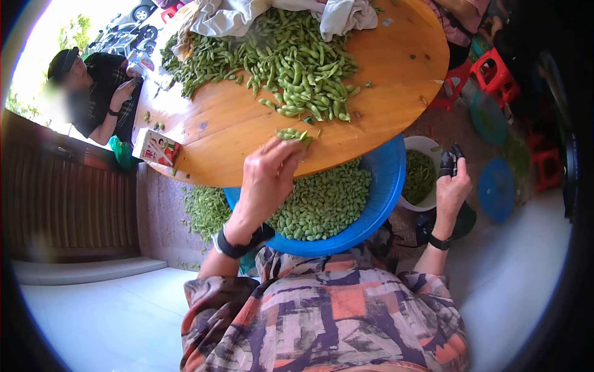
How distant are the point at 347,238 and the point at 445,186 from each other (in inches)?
8.67

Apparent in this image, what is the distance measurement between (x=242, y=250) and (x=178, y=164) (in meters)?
0.26

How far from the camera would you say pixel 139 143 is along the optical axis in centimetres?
30.8

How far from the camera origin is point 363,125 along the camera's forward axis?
31.5 cm

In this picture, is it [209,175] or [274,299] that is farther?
[209,175]

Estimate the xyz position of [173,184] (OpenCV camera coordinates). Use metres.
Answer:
(-0.886, 0.068, 1.298)

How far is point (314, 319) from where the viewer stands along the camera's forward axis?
212 millimetres

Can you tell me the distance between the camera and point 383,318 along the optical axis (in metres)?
0.18

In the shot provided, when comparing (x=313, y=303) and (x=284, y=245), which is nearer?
(x=313, y=303)

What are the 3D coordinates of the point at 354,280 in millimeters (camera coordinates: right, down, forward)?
(111, 173, 264)

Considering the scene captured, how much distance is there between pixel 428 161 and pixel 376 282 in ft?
2.56

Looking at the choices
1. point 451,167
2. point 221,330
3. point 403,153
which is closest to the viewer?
point 221,330

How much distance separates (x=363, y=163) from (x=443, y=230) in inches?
11.07

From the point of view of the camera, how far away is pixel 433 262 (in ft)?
0.87

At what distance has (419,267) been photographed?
30.7cm

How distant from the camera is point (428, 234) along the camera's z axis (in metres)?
0.29

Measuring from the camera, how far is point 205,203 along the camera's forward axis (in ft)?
3.73

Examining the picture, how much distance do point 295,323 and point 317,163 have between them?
0.26 m

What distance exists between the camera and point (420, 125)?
0.98 m

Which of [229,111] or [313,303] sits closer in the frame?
[313,303]

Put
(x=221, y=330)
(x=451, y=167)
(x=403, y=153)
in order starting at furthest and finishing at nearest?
(x=403, y=153)
(x=451, y=167)
(x=221, y=330)

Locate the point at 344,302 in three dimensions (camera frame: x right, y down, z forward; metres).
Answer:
(0.089, 0.194, 0.233)

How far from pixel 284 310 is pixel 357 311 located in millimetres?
109
